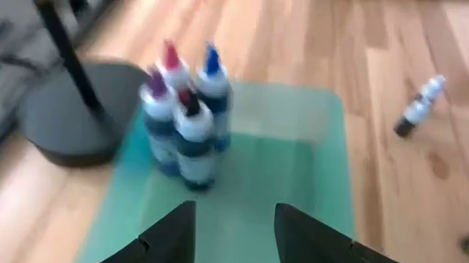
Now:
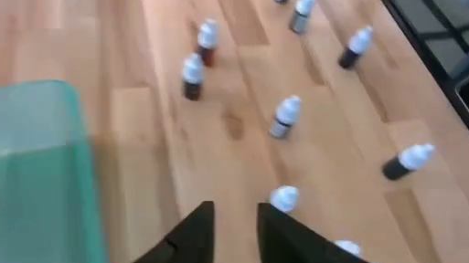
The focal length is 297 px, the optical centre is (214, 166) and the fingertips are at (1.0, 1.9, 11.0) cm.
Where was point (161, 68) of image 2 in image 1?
[377, 107]
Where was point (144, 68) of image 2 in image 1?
[362, 104]
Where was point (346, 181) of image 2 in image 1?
out of view
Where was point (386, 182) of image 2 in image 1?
out of view
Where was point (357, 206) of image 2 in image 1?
out of view
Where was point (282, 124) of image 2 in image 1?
out of view
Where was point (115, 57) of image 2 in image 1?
[340, 90]
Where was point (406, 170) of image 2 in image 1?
out of view
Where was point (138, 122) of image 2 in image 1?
[354, 140]
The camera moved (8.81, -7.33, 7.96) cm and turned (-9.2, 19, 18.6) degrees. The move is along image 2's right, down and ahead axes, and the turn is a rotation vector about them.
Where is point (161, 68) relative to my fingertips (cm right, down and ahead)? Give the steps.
Match in image 1: (377, 107)
Lens distortion: small
Without the rotation = (377, 107) rotated by (9.2, -19, -18.6) degrees = (239, 33)
Parallax in x = 239 − 161 = 78 px
Pixels from centre = 239 − 214 = 25 px
Depth = (focal length × move right − pixels from centre × move ahead) / parallax = (297 × 8.81 − 25 × 7.96) / 78 = (2616.57 − 199) / 78 = 2417.57 / 78 = 31.0 cm
Right of the camera = (x − centre x) × depth / focal length = (161 − 214) × 31.0 / 297 = -5.5 cm
Down from the camera = (y − centre y) × depth / focal length = (68 − 166) × 31.0 / 297 = -10.2 cm
Offset = (right, down, depth) − fingertips = (-5.5, -10.2, 31.0) − (1.0, 1.9, 11.0) = (-6.5, -12.1, 20.0) cm
Would the fingertips close on that exact spot? no
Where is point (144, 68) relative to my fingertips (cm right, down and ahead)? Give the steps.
Match in image 1: (362, 104)
Lens distortion: small
Without the rotation = (362, 104) rotated by (9.2, -19, -18.6) degrees = (226, 33)
Parallax in x = 226 − 144 = 82 px
Pixels from centre = 226 − 214 = 12 px
Depth = (focal length × move right − pixels from centre × move ahead) / parallax = (297 × 8.81 − 12 × 7.96) / 82 = (2616.57 − 95.52) / 82 = 2521.05 / 82 = 30.7 cm
Right of the camera = (x − centre x) × depth / focal length = (144 − 214) × 30.7 / 297 = -7.2 cm
Down from the camera = (y − centre y) × depth / focal length = (68 − 166) × 30.7 / 297 = -10.1 cm
Offset = (right, down, depth) − fingertips = (-7.2, -10.1, 30.7) − (1.0, 1.9, 11.0) = (-8.2, -12.0, 19.7) cm
Would the fingertips close on that exact spot? no
